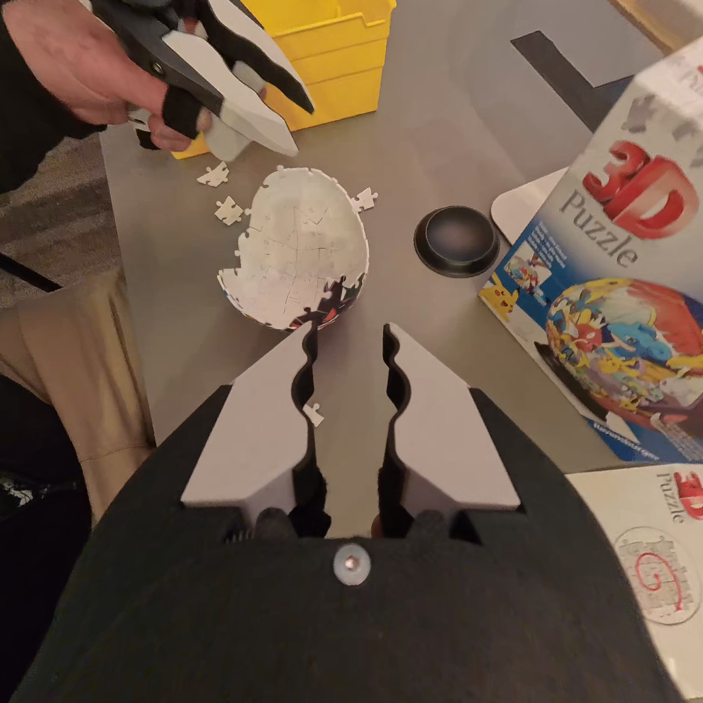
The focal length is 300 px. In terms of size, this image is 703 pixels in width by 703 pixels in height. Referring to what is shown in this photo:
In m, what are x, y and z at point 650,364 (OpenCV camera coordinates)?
(0.188, 0.008, 0.192)

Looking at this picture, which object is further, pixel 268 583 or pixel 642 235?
pixel 642 235

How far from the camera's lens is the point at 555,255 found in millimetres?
211

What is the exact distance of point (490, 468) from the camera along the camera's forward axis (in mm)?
69

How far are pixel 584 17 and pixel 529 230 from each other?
0.500 m

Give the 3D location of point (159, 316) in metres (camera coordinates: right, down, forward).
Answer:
(-0.200, -0.036, 0.318)

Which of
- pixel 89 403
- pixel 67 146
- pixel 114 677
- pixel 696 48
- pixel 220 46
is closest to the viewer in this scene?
pixel 114 677

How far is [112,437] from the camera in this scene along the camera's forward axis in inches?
11.33

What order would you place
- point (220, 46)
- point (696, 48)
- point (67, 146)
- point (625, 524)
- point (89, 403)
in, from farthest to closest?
point (67, 146)
point (89, 403)
point (625, 524)
point (220, 46)
point (696, 48)

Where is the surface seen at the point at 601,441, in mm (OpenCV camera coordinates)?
(217, 78, 264)

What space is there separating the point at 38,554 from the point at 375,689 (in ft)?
1.071

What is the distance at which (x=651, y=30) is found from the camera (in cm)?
19.7

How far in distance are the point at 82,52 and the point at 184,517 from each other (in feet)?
0.926

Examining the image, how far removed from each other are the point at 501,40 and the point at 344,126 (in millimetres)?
271

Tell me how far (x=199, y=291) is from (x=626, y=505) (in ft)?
1.434

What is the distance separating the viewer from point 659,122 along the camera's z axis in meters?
0.132

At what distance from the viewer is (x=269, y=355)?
0.351ft

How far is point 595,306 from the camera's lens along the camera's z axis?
20.4cm

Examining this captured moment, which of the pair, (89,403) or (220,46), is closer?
(220,46)

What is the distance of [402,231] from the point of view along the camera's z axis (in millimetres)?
341

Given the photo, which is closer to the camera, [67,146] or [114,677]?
[114,677]

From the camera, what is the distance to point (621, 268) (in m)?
0.177

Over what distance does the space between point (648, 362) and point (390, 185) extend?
0.301m
